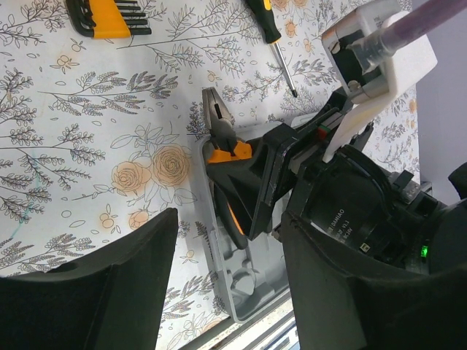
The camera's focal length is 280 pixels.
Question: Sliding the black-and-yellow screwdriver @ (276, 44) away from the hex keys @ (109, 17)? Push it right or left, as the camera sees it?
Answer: Right.

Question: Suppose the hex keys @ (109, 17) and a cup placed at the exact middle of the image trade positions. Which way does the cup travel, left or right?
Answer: Left.

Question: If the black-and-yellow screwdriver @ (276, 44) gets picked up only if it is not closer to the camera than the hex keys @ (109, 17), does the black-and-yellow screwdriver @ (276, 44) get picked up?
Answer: Yes.

